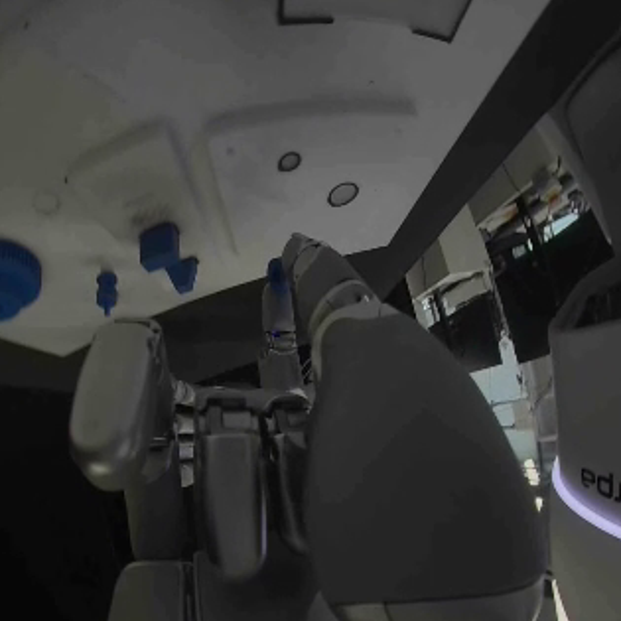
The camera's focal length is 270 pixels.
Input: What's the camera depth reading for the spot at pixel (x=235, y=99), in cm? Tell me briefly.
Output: The spot at pixel (x=235, y=99) sits about 10.4 cm away.
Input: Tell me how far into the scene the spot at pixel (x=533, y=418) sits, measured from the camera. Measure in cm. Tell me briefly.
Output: Somewhere near 191.0 cm.
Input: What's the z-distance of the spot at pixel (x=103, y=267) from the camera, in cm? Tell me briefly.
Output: It's about 15.2 cm away.
